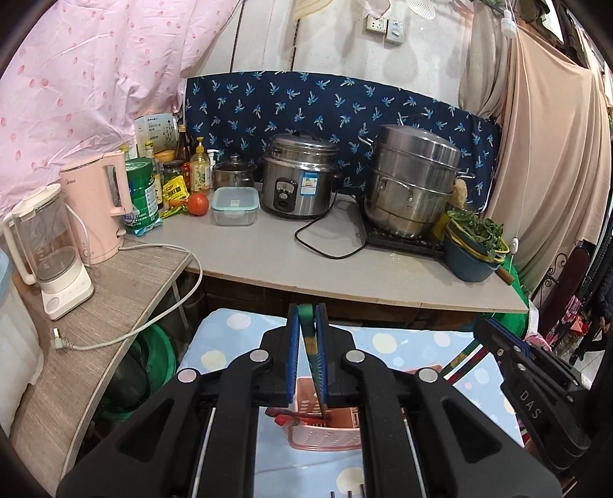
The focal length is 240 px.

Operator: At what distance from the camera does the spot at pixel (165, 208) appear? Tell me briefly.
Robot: Estimated at 68.9 centimetres.
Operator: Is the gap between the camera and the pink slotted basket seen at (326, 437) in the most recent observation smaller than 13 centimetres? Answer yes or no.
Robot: No.
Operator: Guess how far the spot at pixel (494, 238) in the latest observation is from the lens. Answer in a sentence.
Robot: I'd say 51.9 centimetres.
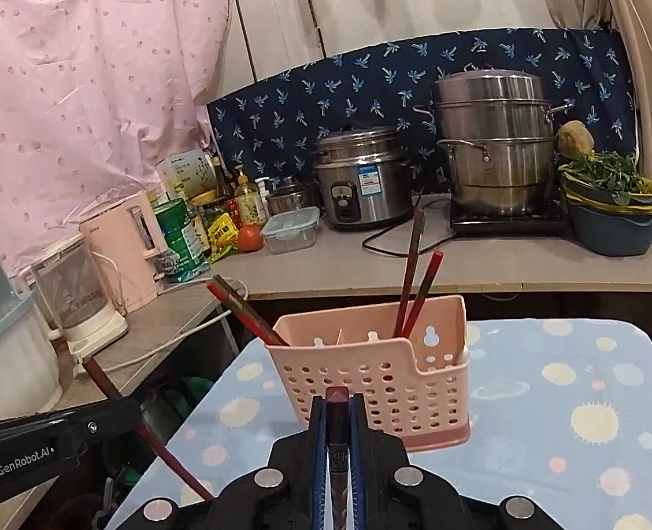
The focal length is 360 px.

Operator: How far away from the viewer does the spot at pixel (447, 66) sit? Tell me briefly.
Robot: Looks like 91.9 centimetres.
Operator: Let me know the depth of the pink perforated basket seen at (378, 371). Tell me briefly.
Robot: About 30.2 centimetres from the camera.
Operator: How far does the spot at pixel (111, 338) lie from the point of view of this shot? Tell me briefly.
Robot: Depth: 60.3 centimetres.
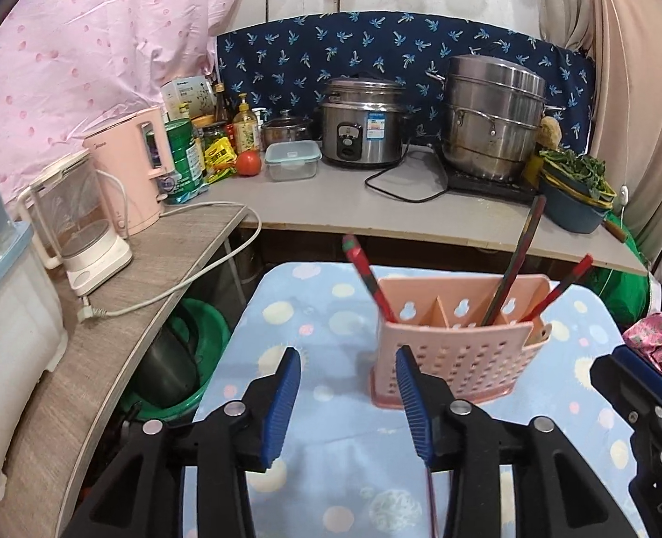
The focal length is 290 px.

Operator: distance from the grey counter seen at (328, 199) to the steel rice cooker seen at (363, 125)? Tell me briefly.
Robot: Approximately 24.5 centimetres.
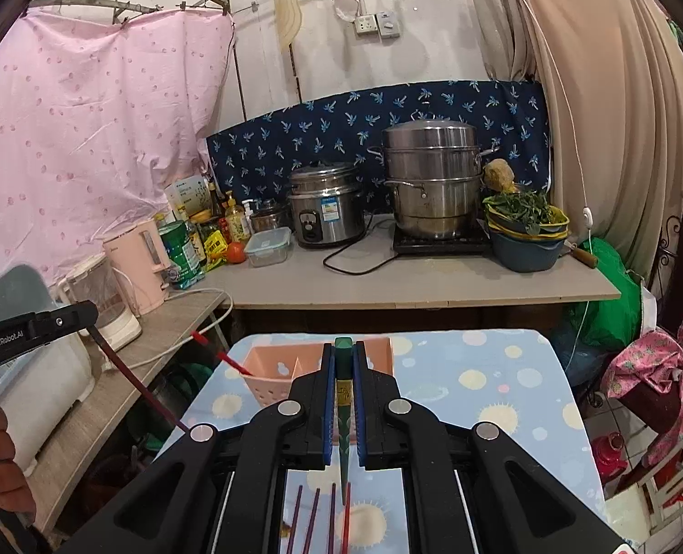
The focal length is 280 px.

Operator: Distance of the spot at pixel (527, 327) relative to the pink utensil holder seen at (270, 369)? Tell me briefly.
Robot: Around 70.5 centimetres, point to point.
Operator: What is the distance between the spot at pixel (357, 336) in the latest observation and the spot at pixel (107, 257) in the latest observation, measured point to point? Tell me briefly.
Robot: Roughly 69.2 centimetres.
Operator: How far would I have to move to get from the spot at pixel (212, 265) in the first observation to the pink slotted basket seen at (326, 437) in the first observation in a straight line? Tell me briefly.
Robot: About 44.3 centimetres.
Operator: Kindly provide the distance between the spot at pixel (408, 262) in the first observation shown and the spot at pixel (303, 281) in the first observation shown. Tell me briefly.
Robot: Around 33.8 centimetres, point to point.
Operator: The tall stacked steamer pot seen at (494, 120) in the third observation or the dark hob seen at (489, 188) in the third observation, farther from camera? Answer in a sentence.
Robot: The dark hob is more distant.
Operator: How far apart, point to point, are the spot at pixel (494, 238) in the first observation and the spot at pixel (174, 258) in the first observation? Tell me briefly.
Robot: Around 84.4 centimetres, point to point.
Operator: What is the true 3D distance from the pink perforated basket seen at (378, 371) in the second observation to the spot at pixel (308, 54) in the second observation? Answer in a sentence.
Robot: That's roughly 121.2 centimetres.
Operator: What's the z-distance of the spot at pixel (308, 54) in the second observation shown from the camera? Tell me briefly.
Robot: Approximately 114.3 centimetres.
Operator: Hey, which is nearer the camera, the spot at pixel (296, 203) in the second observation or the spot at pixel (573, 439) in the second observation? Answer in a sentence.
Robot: The spot at pixel (573, 439) in the second observation is nearer the lens.
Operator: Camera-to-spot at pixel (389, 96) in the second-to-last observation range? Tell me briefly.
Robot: Looks like 66.3 centimetres.
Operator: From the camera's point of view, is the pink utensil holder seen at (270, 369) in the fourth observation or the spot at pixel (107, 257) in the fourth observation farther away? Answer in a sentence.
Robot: I think the spot at pixel (107, 257) in the fourth observation.
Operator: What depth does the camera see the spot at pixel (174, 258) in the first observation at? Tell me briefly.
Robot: Estimated at 47.8 centimetres.
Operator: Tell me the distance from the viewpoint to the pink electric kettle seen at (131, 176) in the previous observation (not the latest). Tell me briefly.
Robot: About 46.2 centimetres.
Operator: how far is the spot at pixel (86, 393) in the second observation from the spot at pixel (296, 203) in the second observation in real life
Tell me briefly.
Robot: Estimated: 82.9 centimetres.
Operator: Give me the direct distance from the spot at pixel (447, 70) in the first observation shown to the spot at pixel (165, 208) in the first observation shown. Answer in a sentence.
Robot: It's about 136.0 centimetres.
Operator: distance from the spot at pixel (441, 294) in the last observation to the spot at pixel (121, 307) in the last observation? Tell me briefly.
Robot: Around 81.8 centimetres.
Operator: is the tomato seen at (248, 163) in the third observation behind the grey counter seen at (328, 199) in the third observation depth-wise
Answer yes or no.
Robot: Yes.
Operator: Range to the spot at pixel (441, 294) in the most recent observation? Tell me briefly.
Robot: 59.8 centimetres, roughly.
